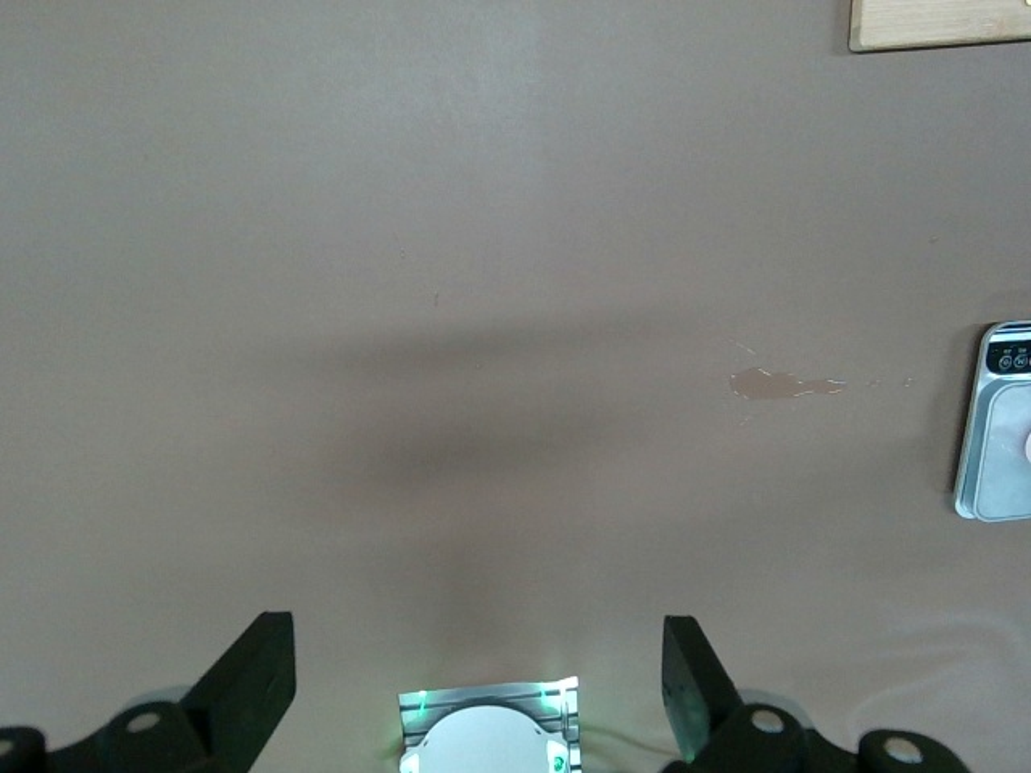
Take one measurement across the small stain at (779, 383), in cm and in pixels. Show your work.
Actual size ≈ 11.2 cm
Endpoints: (730, 383), (844, 383)
Size in pixels = 844 − 730 = 114 px
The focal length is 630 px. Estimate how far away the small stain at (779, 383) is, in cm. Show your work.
Distance = focal length × actual size / size in pixels = 630 × 11.2 / 114 = 61.9 cm
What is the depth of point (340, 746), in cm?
69.4
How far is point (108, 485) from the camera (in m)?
0.58
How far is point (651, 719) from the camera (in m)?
0.71
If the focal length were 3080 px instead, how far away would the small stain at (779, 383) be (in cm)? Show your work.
Distance = focal length × actual size / size in pixels = 3080 × 11.2 / 114 = 302.6 cm
